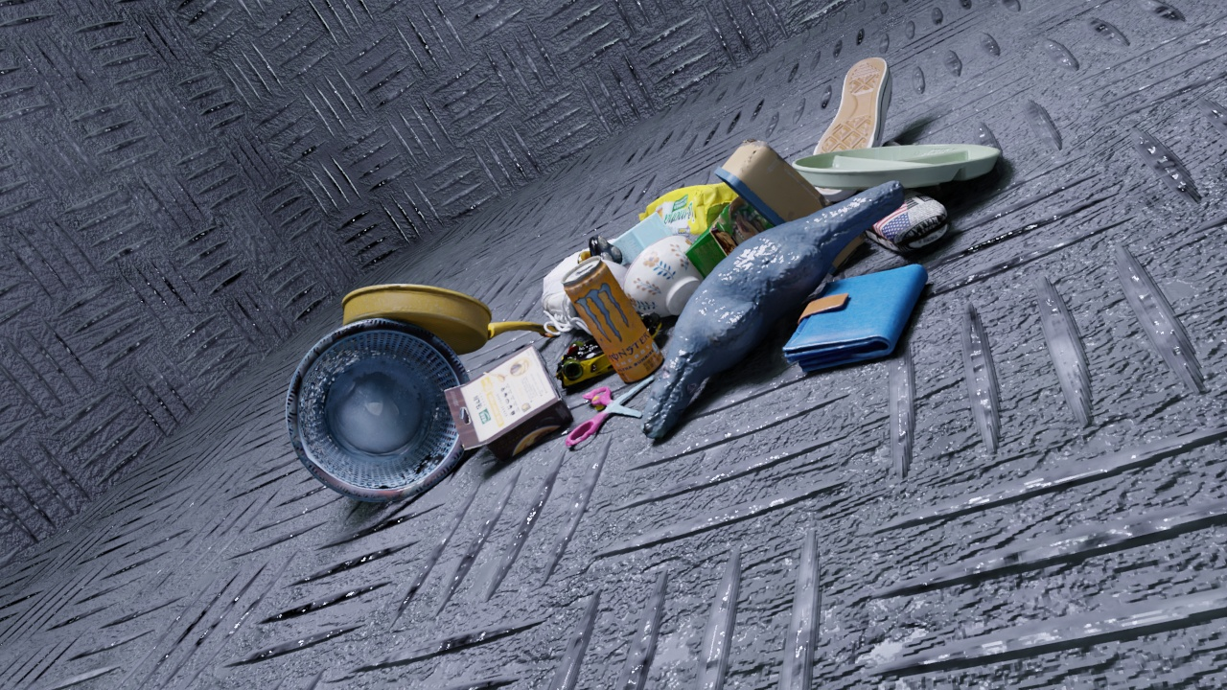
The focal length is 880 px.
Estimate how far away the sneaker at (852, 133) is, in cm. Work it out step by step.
Edges: (884, 59), (825, 198)
Physical span across the view ≈ 21.1 cm
Span in the image = √((884 - 825)² + (198 - 59)²) = 151 px
Distance from the camera = focal length × physical span / span in the image = 880 × 21.1 / 151 = 123.0 cm
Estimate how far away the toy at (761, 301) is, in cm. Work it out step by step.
Edges: (643, 434), (901, 185)
Physical span across the view ≈ 37.0 cm
Span in the image = √((901 - 643)² + (434 - 185)²) = 359 px
Distance from the camera = focal length × physical span / span in the image = 880 × 37.0 / 359 = 90.7 cm
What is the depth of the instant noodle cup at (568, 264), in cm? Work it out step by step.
Edges: (543, 309), (618, 250)
Physical span across the view ≈ 16.2 cm
Span in the image = √((618 - 543)² + (309 - 250)²) = 95 px
Distance from the camera = focal length × physical span / span in the image = 880 × 16.2 / 95 = 150.1 cm
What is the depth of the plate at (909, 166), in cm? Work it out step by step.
Edges: (792, 166), (999, 158)
Physical span across the view ≈ 24.0 cm
Span in the image = √((999 - 792)² + (166 - 158)²) = 207 px
Distance from the camera = focal length × physical span / span in the image = 880 × 24.0 / 207 = 102.0 cm
